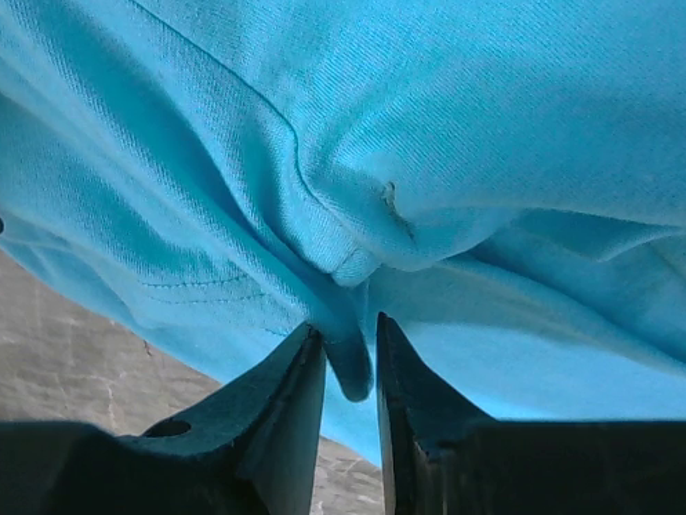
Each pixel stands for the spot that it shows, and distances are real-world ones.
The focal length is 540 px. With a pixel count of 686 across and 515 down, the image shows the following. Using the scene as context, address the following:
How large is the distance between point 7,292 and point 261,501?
0.719 ft

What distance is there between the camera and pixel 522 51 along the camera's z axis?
0.089m

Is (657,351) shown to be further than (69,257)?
No

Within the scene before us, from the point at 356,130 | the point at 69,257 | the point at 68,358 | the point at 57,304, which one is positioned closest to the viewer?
the point at 356,130

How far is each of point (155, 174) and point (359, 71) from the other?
0.051m

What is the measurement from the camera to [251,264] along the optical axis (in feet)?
0.415

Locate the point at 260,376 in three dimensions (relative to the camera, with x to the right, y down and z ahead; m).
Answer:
(-0.015, 0.022, 0.100)

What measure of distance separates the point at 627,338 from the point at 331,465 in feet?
0.504

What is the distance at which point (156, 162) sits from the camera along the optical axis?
11.8cm

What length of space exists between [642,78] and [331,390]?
13.4 centimetres

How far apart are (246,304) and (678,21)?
11.0 cm

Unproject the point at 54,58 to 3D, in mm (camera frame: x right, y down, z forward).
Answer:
(-56, -39, 108)

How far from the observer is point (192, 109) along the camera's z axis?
4.45 inches

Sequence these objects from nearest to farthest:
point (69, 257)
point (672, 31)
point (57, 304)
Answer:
point (672, 31), point (69, 257), point (57, 304)

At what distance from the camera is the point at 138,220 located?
0.142 metres

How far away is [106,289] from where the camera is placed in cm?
18.1

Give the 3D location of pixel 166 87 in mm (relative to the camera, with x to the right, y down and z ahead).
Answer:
(-36, -35, 112)

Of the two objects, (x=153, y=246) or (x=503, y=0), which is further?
(x=153, y=246)

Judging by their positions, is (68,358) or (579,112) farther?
(68,358)

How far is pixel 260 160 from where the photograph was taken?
0.116m

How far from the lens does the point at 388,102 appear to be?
10.0 centimetres

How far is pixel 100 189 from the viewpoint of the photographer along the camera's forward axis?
14.0 centimetres

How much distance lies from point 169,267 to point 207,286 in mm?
12
